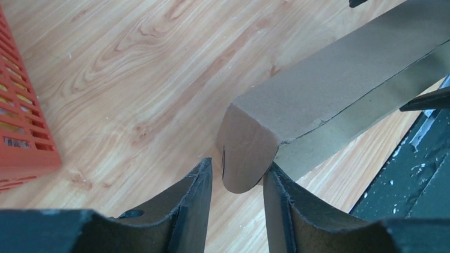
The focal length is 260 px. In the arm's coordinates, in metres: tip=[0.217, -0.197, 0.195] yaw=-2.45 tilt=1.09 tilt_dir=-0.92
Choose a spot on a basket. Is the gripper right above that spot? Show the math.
Basket: pixel (20, 155)
Going straight down, the gripper lands at: (235, 165)
Offset right in the picture ≈ -0.179 m
Offset up in the picture ≈ 0.010 m
Picture right, in the arm's axes = (cos(yaw), sin(yaw)) = (cos(-2.45), sin(-2.45)) = (-0.770, -0.638)
Picture up, in the arm's axes = (-sin(yaw), cos(yaw)) = (0.638, -0.770)
Move = offset right × picture right + offset up × picture up = -0.179 × (-0.770, -0.638) + 0.010 × (0.638, -0.770) = (0.144, 0.107) m
New position = tip + move = (0.217, -0.197) + (0.144, 0.107) = (0.361, -0.090) m
Distance to move = √(0.144² + 0.107²) = 0.179 m
Lined up (within 0.02 m)? 0.179 ≥ 0.02, so no
